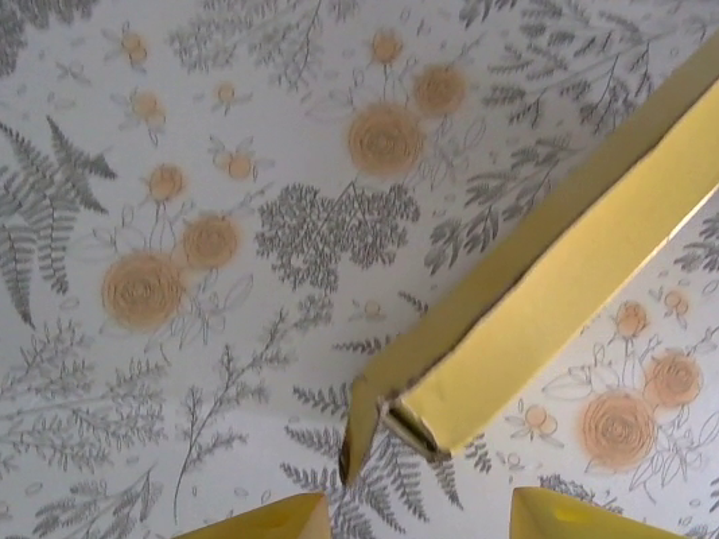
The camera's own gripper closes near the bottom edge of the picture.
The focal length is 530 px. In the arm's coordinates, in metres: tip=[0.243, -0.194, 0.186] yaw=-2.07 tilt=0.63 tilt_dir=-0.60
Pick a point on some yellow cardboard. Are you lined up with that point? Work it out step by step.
Yellow cardboard: pixel (447, 376)
Where the gripper would land if lowered straight down: (396, 452)
Offset right in the picture ≈ 0.008 m
Offset up in the picture ≈ 0.026 m
Picture right, in the arm's axes = (cos(yaw), sin(yaw)) = (cos(-2.07), sin(-2.07)) = (-0.479, -0.878)
Picture up, in the arm's axes = (-sin(yaw), cos(yaw)) = (0.878, -0.479)
Move = offset right * picture right + offset up * picture up = 0.008 * (-0.479, -0.878) + 0.026 * (0.878, -0.479) = (0.019, -0.019) m
Goal = tip + move = (0.243, -0.194) + (0.019, -0.019) = (0.262, -0.213) m
Length of the move = sqrt(0.019^2 + (-0.019)^2) = 0.027 m
Lined up (within 0.02 m)? 0.027 >= 0.02, so no
